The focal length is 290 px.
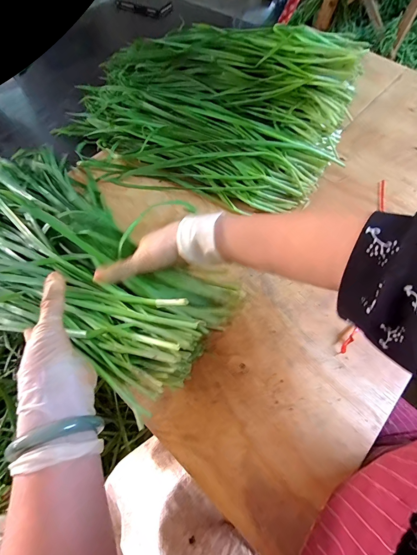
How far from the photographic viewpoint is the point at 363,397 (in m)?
0.351

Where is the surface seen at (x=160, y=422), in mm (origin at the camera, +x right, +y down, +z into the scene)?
(-56, 169, 332)

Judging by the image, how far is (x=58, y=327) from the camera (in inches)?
10.17

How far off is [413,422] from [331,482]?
145mm

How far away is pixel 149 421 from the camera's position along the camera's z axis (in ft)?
1.089

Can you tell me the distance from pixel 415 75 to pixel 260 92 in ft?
1.523

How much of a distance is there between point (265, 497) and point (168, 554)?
0.377 ft

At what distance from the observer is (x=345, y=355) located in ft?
1.218

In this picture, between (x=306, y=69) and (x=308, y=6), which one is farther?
(x=308, y=6)

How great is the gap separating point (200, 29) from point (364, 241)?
0.518 meters

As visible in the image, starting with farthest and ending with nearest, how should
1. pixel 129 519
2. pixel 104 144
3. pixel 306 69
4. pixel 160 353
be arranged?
pixel 104 144
pixel 306 69
pixel 129 519
pixel 160 353

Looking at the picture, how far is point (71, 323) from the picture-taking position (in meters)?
0.306

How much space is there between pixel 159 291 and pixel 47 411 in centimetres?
15.4

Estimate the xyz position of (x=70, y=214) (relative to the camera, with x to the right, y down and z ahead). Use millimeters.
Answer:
(-177, -80, 365)

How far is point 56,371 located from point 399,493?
254 millimetres

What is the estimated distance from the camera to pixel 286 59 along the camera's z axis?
1.405 feet

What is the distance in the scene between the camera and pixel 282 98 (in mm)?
472

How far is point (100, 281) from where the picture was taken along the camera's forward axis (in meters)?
0.301

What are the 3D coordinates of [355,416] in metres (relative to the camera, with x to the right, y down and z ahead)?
(0.176, 0.166, 0.341)

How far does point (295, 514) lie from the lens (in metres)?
0.298

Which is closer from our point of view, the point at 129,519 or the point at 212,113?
the point at 129,519

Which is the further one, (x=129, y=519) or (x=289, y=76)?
(x=289, y=76)

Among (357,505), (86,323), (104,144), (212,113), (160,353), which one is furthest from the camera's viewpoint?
(104,144)
